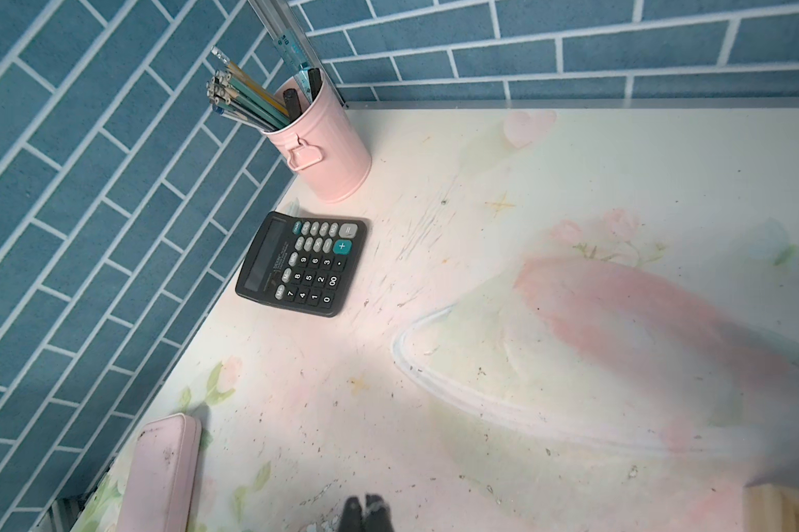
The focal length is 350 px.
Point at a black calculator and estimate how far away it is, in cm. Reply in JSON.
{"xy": [301, 258], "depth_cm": 42.9}
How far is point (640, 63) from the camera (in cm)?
31.7
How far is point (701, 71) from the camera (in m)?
0.30
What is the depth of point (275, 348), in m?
0.43
